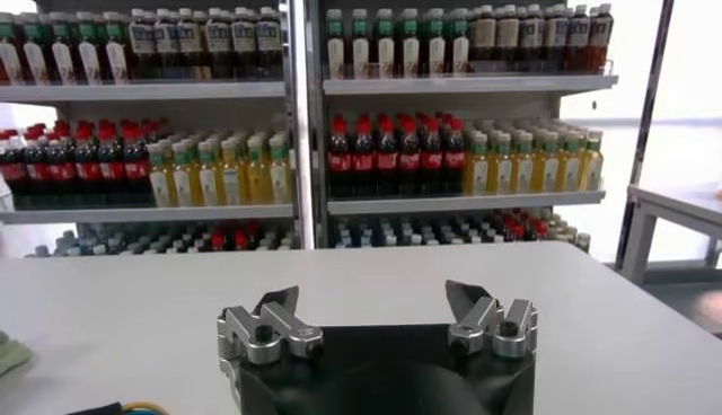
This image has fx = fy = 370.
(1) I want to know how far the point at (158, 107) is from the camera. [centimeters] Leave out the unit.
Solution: 136.2
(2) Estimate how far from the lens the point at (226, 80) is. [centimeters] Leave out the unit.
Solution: 108.2
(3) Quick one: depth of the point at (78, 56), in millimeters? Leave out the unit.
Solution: 1059
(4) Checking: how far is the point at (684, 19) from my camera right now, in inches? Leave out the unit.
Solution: 63.3
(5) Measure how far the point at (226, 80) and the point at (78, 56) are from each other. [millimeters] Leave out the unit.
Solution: 426
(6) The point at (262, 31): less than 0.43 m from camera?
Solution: No
